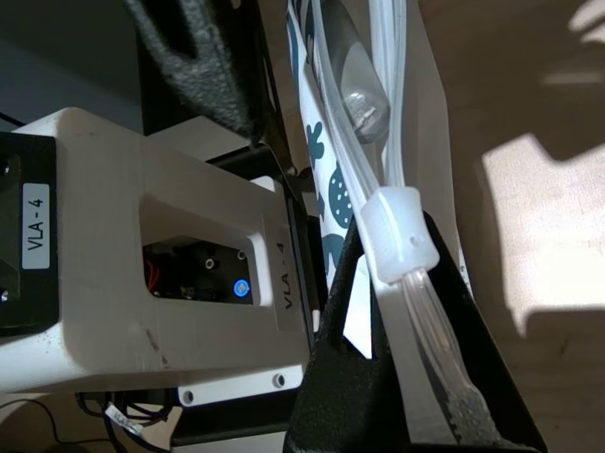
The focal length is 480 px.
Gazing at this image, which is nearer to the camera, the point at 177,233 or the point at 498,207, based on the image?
the point at 498,207

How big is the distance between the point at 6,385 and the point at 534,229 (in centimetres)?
27.7

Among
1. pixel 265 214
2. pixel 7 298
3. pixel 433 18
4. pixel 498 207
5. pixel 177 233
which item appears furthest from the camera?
pixel 265 214

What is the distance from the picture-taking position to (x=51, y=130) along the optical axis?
0.249 m

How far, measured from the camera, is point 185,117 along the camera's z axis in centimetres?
53.2

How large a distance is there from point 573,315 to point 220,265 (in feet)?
1.141

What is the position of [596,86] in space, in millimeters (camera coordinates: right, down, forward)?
(163, -78, 249)

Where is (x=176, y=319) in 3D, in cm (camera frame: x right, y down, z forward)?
(-7.3, 5.5, 29.0)

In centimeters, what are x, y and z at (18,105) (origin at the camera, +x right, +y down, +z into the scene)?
(-56.2, -24.2, 101.4)

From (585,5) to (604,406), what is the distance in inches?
8.69

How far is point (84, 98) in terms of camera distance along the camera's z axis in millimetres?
1061

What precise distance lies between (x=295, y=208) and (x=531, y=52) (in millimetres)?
278

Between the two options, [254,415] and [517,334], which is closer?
[517,334]

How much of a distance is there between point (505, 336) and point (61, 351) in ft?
0.712

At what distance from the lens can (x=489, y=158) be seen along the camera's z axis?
0.892 feet

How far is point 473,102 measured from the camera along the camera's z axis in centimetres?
28.3

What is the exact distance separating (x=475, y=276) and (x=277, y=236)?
21.7cm

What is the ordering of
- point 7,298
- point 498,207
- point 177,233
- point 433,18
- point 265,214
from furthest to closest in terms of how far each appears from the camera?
point 265,214 > point 177,233 > point 433,18 > point 498,207 > point 7,298

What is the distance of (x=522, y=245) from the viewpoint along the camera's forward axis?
253mm

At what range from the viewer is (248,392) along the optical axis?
0.433 m

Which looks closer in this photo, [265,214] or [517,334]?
[517,334]

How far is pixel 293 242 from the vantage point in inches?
18.42

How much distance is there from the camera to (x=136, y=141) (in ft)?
0.986
